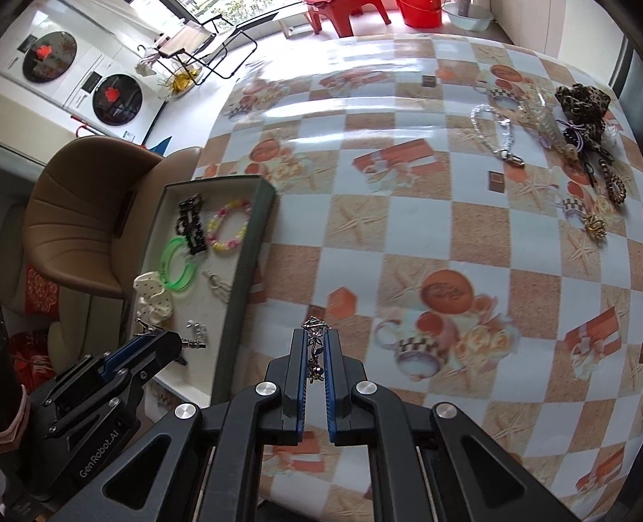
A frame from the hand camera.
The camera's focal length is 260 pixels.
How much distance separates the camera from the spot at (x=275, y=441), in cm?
approx. 6.5 cm
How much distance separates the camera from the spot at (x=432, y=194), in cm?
approx. 25.2 cm
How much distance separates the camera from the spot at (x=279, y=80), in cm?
approx. 38.0 cm
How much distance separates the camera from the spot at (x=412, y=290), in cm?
approx. 23.7 cm
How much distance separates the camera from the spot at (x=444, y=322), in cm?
approx. 22.0 cm
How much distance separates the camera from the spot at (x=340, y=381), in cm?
approx. 8.3 cm
